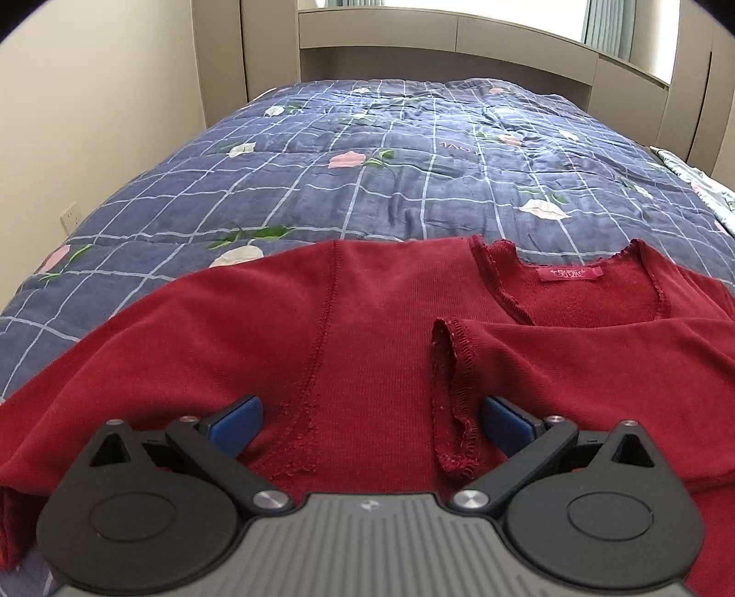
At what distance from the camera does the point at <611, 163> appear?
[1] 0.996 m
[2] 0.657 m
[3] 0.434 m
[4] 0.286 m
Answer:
3
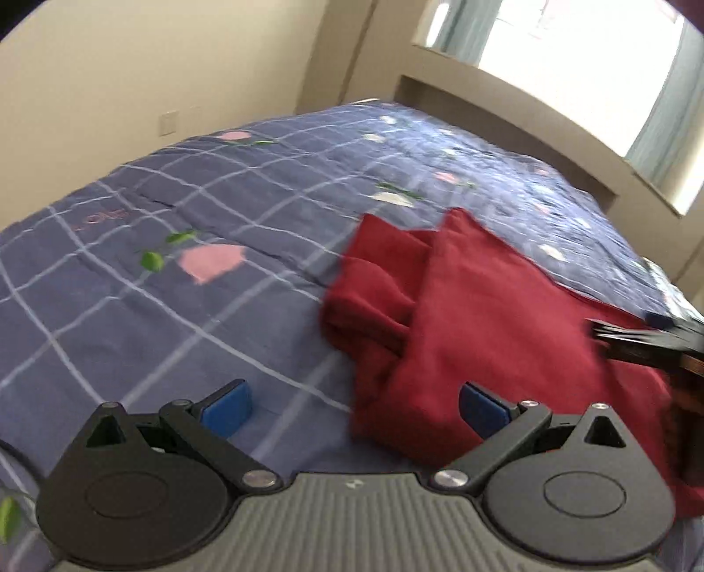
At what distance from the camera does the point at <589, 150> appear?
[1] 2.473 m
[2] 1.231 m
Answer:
2
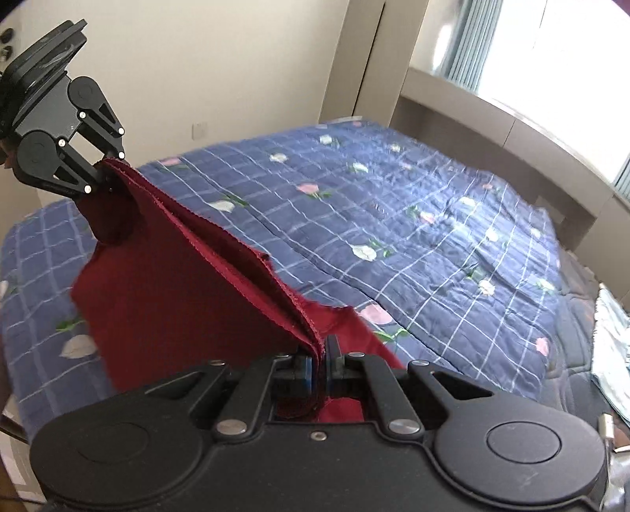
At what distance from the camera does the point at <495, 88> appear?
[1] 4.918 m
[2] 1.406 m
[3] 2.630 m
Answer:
2
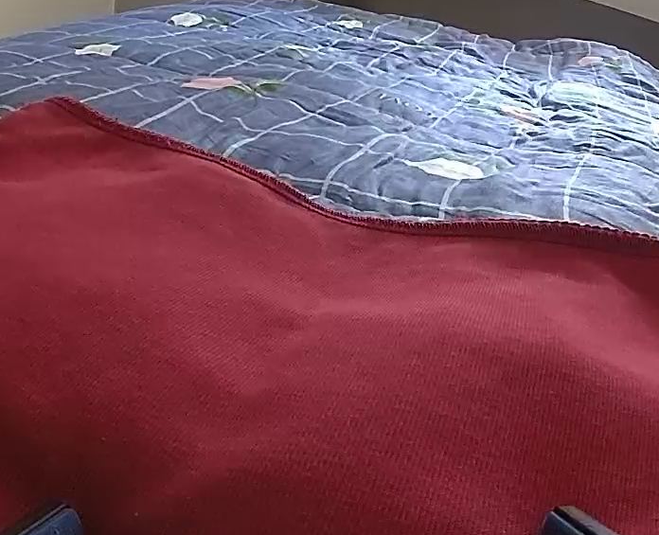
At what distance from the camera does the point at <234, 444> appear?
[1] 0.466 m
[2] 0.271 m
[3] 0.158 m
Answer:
3
